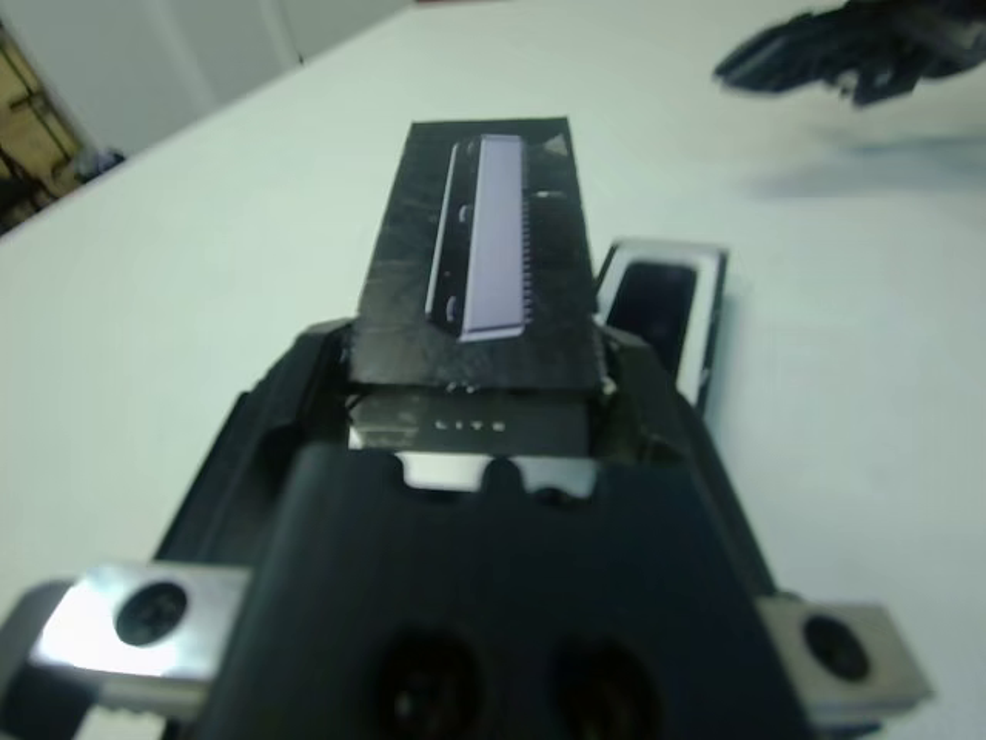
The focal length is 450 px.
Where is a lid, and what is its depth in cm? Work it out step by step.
Position in the image: (493, 255)
Edges: (375, 250), (587, 256)
Size in pixels = sqrt((587 - 375)**2 + (256 - 250)**2) = 212 px
Physical size ~ 5.3 cm
Depth = focal length * physical size / size in pixels = 450 * 5.3 / 212 = 11.2 cm
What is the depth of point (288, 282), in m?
0.28
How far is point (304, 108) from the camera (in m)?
0.51
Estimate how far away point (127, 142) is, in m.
2.10
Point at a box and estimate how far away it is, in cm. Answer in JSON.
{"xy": [707, 330], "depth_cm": 17.7}
